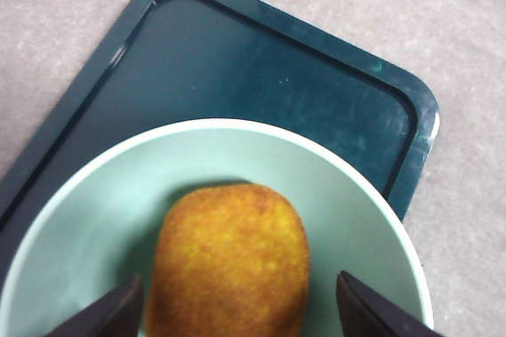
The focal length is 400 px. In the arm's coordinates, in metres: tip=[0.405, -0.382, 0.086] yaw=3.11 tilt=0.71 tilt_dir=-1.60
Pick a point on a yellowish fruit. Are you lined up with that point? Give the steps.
Yellowish fruit: pixel (228, 287)
Where the gripper would land, going straight down: (244, 288)
Gap right in the picture: about -0.005 m
Gap up in the picture: about 0.000 m
Picture right, in the arm's axes = (cos(yaw), sin(yaw)) = (cos(3.11), sin(3.11)) = (-1.000, 0.032)
Picture up, in the arm's axes = (-sin(yaw), cos(yaw)) = (-0.032, -1.000)
Move = gap right * picture right + gap up * picture up = -0.005 * (-1.000, 0.032) + 0.000 * (-0.032, -1.000) = (0.005, 0.000) m
Goal = tip + move = (0.405, -0.382) + (0.005, 0.000) = (0.410, -0.382) m
Length of the move = sqrt(0.005^2 + 0.000^2) = 0.005 m
Lined up (within 0.02 m)? 0.005 < 0.02, so yes
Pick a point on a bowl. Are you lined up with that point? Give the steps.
Bowl: pixel (350, 215)
Where the gripper would land, going straight down: (244, 288)
Gap right in the picture: about 0.035 m
Gap up in the picture: about 0.023 m
Picture right, in the arm's axes = (cos(yaw), sin(yaw)) = (cos(3.11), sin(3.11)) = (-1.000, 0.032)
Picture up, in the arm's axes = (-sin(yaw), cos(yaw)) = (-0.032, -1.000)
Move = gap right * picture right + gap up * picture up = 0.035 * (-1.000, 0.032) + 0.023 * (-0.032, -1.000) = (-0.036, -0.022) m
Goal = tip + move = (0.405, -0.382) + (-0.036, -0.022) = (0.369, -0.404) m
Length of the move = sqrt((-0.036)^2 + (-0.022)^2) = 0.042 m
Lined up (within 0.02 m)? 0.042 >= 0.02, so no
